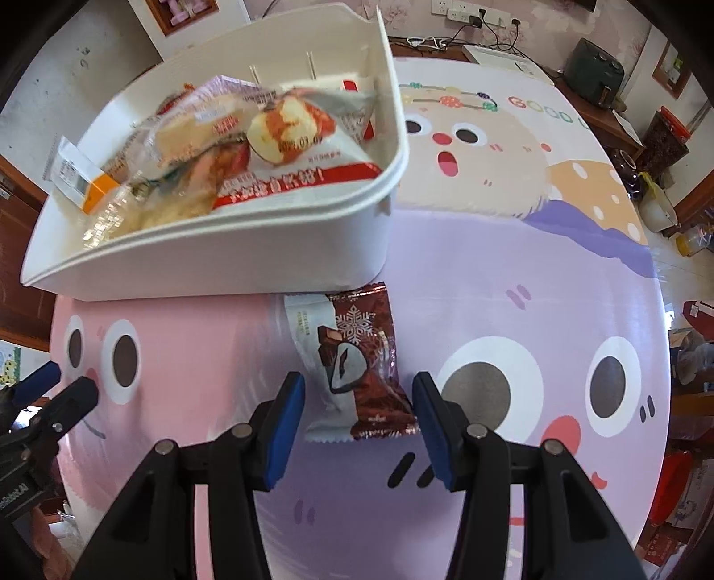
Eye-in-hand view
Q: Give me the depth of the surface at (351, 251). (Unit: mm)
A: 89 millimetres
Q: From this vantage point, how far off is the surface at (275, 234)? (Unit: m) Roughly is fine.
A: 0.07 metres
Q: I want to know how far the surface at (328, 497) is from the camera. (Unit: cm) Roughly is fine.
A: 12 centimetres
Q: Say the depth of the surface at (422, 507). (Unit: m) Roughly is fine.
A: 0.11 metres
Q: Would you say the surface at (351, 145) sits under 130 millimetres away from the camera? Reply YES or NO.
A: YES
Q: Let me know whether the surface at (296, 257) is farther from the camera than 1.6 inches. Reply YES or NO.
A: YES
